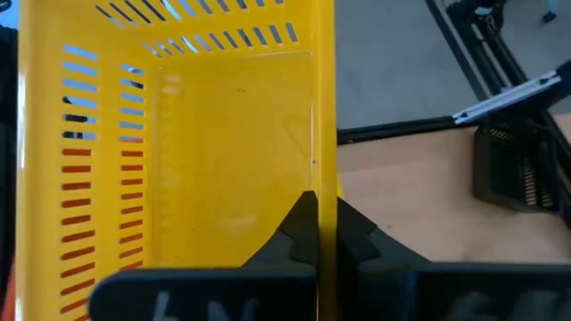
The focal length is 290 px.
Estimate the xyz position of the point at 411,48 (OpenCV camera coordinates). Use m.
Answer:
(0.793, -0.679, 1.780)

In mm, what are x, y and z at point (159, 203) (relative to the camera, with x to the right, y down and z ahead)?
(-86, 32, 193)

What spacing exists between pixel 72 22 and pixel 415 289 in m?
0.19

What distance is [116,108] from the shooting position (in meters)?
0.17

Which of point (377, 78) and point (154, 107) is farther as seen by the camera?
point (377, 78)

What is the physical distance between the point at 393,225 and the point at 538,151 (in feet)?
1.07

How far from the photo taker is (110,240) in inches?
6.53

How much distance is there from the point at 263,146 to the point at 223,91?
4.8 cm

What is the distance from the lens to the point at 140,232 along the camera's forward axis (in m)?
0.18

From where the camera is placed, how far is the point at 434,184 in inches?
18.95

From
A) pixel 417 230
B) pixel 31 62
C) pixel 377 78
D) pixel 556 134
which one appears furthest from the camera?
pixel 377 78

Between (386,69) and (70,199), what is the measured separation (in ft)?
5.79

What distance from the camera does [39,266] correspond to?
0.13 metres

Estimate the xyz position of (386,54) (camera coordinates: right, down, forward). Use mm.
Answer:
(614, -618, 1722)

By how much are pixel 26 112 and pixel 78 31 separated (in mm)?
53

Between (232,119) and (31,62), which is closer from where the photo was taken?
(31,62)

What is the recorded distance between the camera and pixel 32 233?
12.8 cm

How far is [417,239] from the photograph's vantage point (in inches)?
17.25

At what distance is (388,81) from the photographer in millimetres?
1631

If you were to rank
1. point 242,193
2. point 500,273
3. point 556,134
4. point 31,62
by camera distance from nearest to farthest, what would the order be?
point 500,273
point 31,62
point 242,193
point 556,134

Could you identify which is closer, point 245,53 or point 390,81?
point 245,53

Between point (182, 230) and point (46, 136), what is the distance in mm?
91

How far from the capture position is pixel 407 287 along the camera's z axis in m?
0.04
